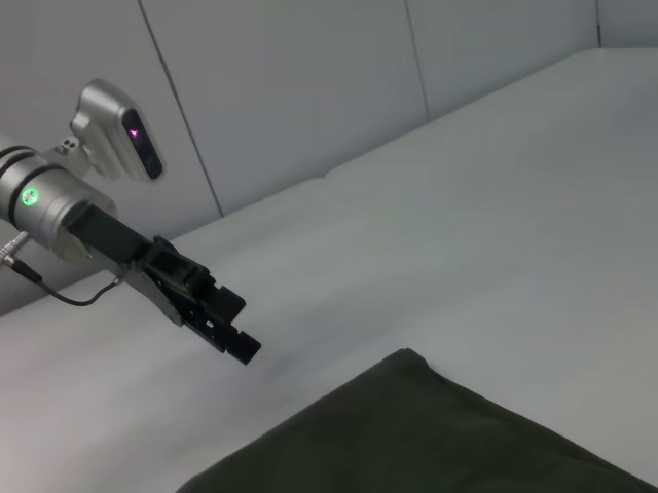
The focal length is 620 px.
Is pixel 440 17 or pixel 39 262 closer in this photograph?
pixel 39 262

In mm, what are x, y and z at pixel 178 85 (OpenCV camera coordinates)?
(-210, -217, 838)

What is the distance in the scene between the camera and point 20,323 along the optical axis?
75.9cm

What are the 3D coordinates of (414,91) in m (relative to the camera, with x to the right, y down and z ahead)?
(0.128, -0.251, 1.004)

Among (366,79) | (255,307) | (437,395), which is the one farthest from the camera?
(366,79)

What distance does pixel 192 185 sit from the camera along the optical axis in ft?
2.914

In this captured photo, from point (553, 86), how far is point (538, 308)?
62.7 cm

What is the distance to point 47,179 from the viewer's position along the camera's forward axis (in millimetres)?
425

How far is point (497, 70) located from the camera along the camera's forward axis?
106.1cm

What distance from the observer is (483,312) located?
492mm

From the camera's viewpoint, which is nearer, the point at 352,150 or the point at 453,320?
the point at 453,320

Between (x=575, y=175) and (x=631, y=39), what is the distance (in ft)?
1.758

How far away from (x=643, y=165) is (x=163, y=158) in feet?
1.945

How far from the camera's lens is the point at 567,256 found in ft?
1.754

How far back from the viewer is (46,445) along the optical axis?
51.1 cm

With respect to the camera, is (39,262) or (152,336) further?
(39,262)

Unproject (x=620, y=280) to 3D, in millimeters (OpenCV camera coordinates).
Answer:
(219, 25, 481)

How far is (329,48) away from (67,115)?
14.72 inches

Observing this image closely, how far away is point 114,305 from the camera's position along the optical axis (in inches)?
28.53

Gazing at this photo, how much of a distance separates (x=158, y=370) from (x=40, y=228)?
0.196 metres

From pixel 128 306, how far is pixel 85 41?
0.335 meters

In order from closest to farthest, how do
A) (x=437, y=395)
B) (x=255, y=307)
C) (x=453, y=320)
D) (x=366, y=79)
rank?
(x=437, y=395)
(x=453, y=320)
(x=255, y=307)
(x=366, y=79)

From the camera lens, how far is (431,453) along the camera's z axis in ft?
1.236
